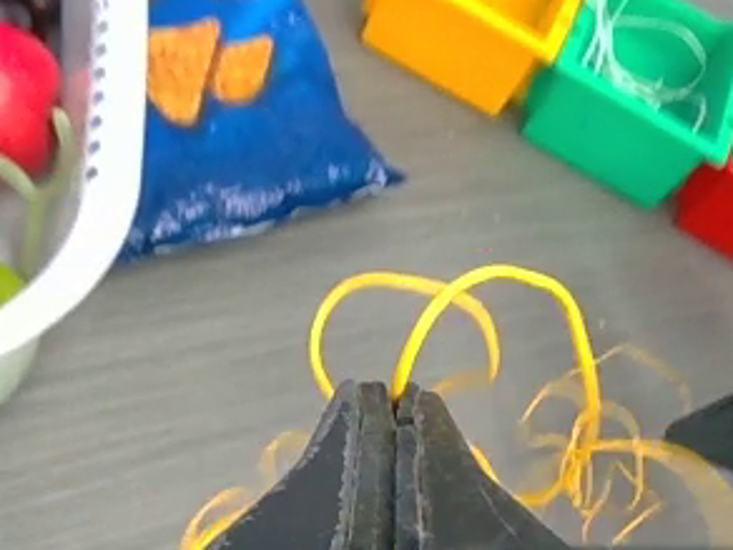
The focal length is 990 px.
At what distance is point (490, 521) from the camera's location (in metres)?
0.09

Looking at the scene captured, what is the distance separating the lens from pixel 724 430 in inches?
17.42

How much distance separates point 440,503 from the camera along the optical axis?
96mm

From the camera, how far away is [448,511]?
94mm

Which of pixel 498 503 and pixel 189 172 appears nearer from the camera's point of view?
pixel 498 503

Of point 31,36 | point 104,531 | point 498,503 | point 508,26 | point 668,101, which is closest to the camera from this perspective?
point 498,503

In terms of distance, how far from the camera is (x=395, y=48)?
633 mm

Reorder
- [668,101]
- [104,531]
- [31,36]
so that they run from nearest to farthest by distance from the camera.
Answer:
[104,531]
[31,36]
[668,101]

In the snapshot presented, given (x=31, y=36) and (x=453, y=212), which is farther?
(x=453, y=212)

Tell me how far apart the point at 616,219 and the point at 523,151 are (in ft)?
0.25

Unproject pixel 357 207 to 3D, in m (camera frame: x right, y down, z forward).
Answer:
(-0.005, -0.039, 0.580)

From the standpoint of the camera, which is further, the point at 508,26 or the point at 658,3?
the point at 658,3

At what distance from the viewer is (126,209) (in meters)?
0.37

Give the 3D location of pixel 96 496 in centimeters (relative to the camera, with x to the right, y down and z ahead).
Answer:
(-12.4, 10.2, 45.9)

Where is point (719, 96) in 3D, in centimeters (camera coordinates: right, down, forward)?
(22.8, -11.5, 62.8)

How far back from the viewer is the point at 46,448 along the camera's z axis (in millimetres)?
462

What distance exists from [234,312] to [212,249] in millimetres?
39

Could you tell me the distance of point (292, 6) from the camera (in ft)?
2.01

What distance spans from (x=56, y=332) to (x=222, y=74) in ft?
0.59

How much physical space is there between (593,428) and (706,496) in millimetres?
80

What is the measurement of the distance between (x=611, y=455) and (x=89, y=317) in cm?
29.5

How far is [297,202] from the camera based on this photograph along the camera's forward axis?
1.755 ft

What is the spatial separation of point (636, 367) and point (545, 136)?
0.16 m
